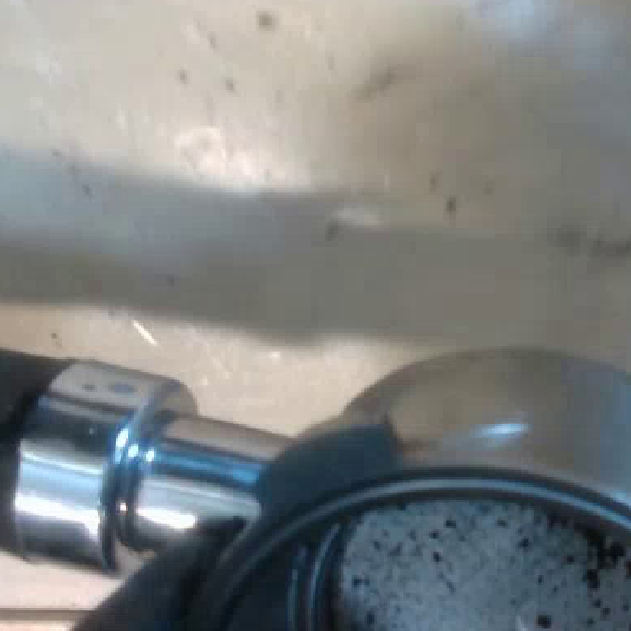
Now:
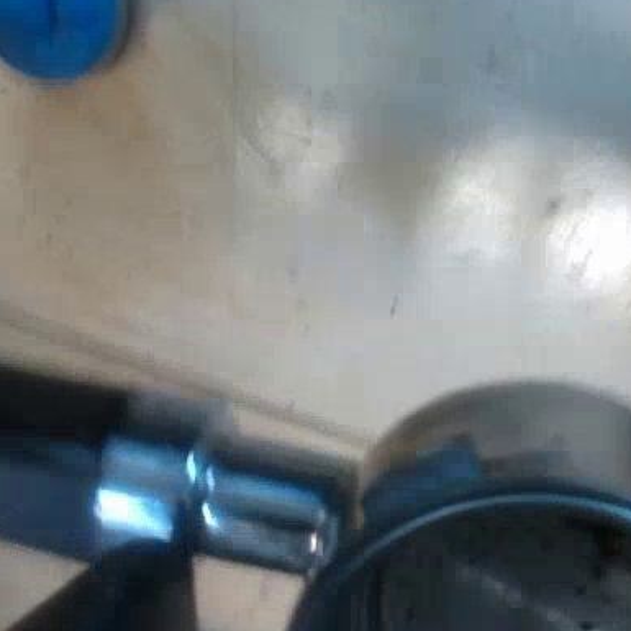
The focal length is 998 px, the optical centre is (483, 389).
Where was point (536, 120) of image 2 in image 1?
out of view
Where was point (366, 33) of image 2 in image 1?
out of view
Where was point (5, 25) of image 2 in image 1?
out of view
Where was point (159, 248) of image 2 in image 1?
out of view
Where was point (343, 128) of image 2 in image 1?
out of view
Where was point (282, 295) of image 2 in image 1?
out of view
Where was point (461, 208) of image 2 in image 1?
out of view
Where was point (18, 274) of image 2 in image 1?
out of view
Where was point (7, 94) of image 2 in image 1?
out of view
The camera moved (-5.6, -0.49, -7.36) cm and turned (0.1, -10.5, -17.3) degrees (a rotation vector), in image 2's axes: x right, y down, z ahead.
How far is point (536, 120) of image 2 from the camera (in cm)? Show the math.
In image 1: out of view, so can't triangulate
Depth by eye ≈ 24.0 cm
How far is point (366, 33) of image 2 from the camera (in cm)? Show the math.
In image 1: out of view, so can't triangulate
Depth by eye ≈ 25.0 cm
